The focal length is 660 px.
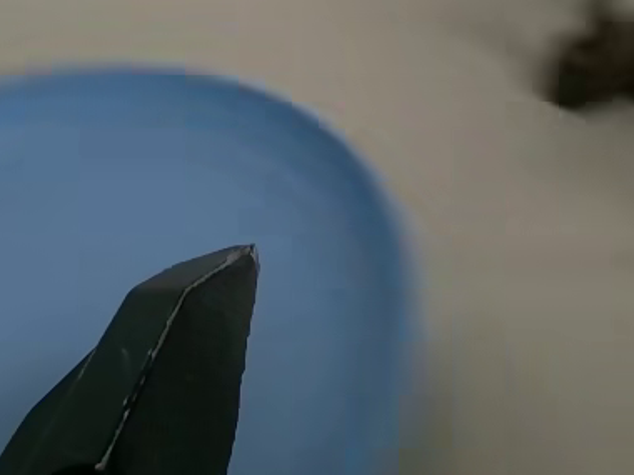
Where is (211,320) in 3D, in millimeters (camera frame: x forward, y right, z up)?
(84, -13, -10)

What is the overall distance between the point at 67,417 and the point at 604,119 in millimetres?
212

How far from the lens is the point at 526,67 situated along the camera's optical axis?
251mm

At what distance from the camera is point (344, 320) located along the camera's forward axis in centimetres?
16.0

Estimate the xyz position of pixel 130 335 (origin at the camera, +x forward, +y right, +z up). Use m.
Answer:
(0.073, -0.019, -0.010)

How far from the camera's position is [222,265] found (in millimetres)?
90

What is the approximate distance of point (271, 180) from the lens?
19.6cm

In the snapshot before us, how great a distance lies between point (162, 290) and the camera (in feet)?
0.261

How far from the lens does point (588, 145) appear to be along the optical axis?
21.5cm

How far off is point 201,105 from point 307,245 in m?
0.067

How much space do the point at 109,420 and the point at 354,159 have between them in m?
0.127

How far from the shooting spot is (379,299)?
161 mm

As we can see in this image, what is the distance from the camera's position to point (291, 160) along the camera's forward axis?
199 mm

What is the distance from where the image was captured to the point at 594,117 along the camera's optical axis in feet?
0.742

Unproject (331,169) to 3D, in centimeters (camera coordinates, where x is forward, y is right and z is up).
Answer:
(18.9, 0.4, 2.0)

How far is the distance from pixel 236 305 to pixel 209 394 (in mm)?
15

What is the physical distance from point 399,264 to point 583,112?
0.117m
